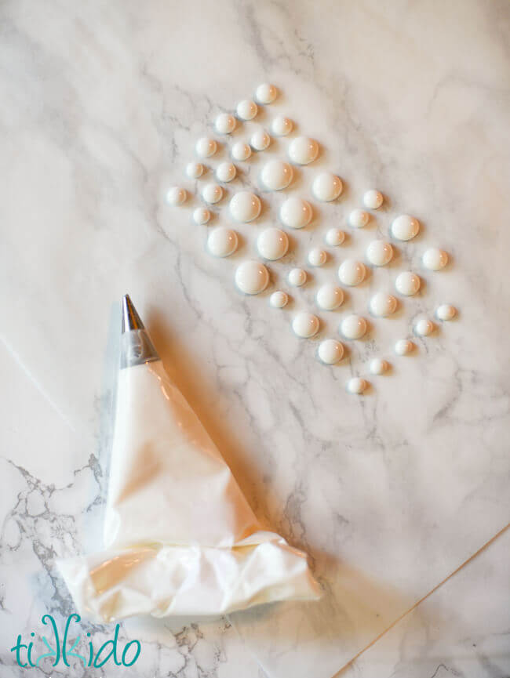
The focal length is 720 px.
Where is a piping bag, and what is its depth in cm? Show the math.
Location: (175, 512)
Edge pixels: (123, 298), (208, 615)
Apparent size = √((208 − 123)² + (615 − 298)²) = 328 px
True size ≈ 15.5 cm
Distance = focal length × true size / apparent size = 720 × 15.5 / 328 = 34.0 cm
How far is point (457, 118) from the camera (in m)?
0.359
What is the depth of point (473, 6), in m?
0.360
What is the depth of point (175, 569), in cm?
33.8
